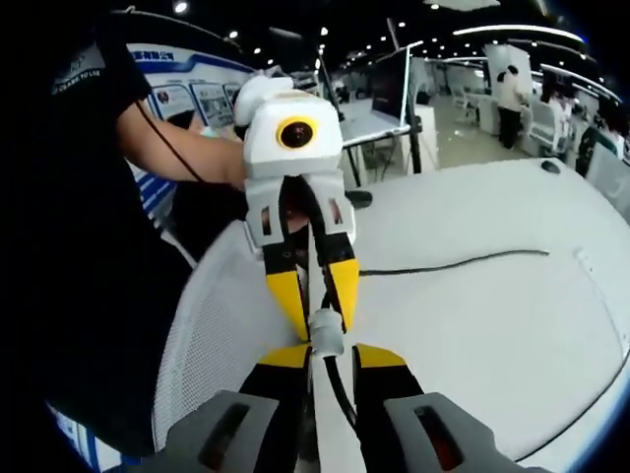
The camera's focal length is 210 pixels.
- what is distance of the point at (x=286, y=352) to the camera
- about 0.093 m
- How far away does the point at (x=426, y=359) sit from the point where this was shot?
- about 0.219 m
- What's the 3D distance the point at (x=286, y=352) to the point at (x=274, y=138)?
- about 0.129 m
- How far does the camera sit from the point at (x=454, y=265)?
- about 0.308 m
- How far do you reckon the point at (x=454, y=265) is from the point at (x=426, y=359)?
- about 0.170 m
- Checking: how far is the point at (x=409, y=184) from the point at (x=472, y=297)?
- about 0.372 m
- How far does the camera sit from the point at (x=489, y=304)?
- about 0.234 m
